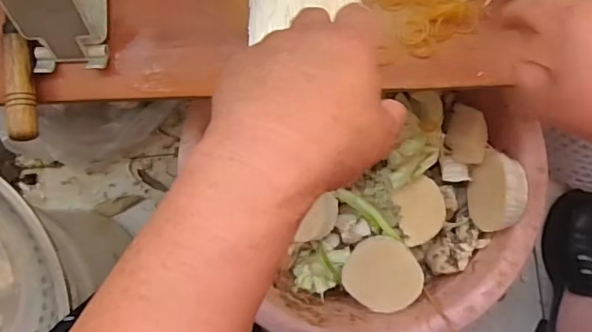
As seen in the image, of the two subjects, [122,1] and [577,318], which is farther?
[577,318]

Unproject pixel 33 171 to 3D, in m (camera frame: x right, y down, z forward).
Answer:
(-0.387, 0.007, 0.756)

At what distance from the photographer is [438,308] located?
559 mm

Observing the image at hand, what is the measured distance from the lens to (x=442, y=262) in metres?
0.589

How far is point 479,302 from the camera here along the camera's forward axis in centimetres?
54.4

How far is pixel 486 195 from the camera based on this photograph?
58.4cm

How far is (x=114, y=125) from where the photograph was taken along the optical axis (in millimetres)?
704

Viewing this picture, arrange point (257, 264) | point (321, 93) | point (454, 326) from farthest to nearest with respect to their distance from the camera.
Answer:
point (454, 326)
point (321, 93)
point (257, 264)

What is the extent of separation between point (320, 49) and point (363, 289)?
0.407 meters

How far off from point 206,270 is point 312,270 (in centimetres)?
41.9

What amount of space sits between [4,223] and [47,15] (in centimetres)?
21.5

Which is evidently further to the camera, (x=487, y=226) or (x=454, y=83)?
(x=487, y=226)

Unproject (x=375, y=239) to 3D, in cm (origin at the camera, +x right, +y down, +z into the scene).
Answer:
(9.1, 8.4, 58.9)

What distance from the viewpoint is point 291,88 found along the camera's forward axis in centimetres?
22.4

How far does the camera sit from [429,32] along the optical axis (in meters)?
0.445

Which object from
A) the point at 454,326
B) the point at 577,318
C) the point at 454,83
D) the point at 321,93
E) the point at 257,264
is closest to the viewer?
the point at 257,264

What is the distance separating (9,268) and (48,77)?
20.1 centimetres

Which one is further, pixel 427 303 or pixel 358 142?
pixel 427 303

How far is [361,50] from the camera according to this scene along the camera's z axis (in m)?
0.245

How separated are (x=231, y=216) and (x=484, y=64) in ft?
1.080

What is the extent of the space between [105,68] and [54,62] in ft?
0.160

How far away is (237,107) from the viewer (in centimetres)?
22.5

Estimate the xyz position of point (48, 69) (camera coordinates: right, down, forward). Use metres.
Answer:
(-0.230, -0.090, 0.471)
